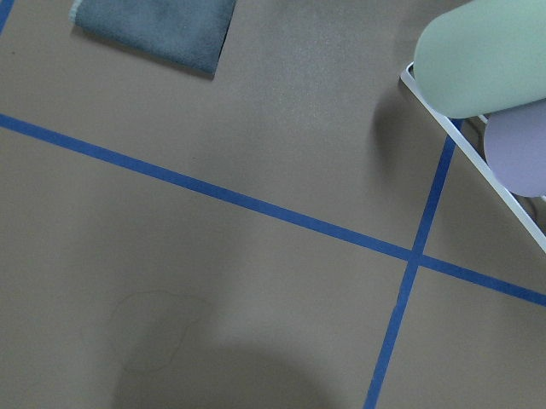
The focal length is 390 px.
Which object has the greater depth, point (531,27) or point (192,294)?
point (192,294)
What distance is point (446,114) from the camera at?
11.5 inches
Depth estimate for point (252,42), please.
13.5 inches
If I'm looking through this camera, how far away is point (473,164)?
13.7 inches
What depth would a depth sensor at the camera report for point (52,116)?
12.9 inches
